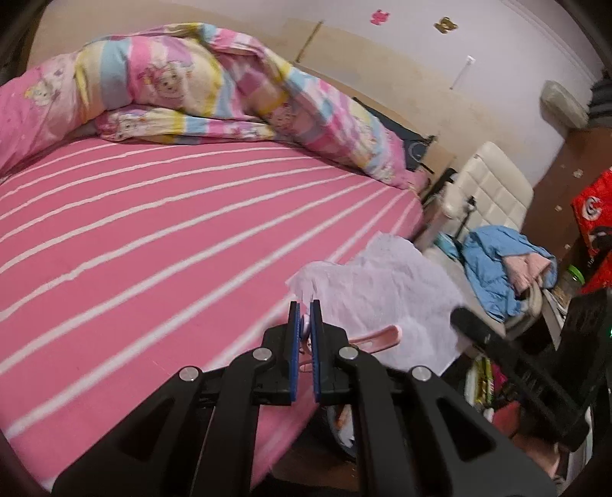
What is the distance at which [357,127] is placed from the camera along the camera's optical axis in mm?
790

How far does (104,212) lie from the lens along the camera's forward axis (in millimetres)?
259

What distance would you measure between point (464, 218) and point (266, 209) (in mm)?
945

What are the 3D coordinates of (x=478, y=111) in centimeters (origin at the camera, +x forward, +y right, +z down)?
(106.4, 118.8, -94.3)

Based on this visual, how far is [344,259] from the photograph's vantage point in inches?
17.72

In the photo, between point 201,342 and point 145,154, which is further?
point 145,154

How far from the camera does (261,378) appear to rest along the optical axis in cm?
6.8

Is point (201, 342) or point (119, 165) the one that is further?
point (119, 165)

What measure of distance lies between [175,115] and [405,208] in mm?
860

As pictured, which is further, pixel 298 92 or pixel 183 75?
pixel 298 92

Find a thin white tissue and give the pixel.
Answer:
[386, 291]

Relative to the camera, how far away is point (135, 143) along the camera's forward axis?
0.401 meters

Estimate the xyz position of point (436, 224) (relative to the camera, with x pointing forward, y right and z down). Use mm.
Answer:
(694, 438, -82)

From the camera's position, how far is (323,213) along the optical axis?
543 millimetres

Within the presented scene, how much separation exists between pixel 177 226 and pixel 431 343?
345 millimetres

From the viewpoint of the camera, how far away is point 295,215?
0.484m

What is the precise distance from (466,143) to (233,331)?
173.2cm

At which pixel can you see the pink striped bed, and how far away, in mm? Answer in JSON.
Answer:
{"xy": [161, 237], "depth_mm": 289}

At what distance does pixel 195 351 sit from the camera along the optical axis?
0.212 meters
